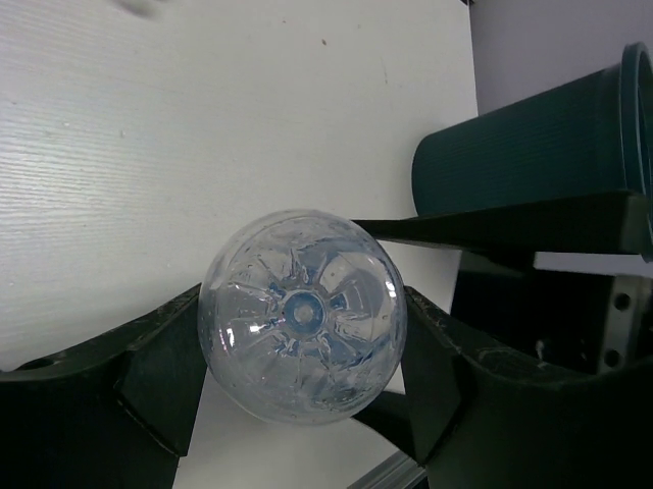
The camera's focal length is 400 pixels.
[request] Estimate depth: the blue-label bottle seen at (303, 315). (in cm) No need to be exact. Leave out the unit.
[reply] 12
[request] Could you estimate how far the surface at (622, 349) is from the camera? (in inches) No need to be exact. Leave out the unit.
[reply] 5
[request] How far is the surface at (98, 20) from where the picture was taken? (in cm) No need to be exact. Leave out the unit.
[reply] 27
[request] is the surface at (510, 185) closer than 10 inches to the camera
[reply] no
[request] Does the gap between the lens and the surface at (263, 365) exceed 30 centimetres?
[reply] no
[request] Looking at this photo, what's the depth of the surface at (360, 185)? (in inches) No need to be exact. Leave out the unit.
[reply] 18
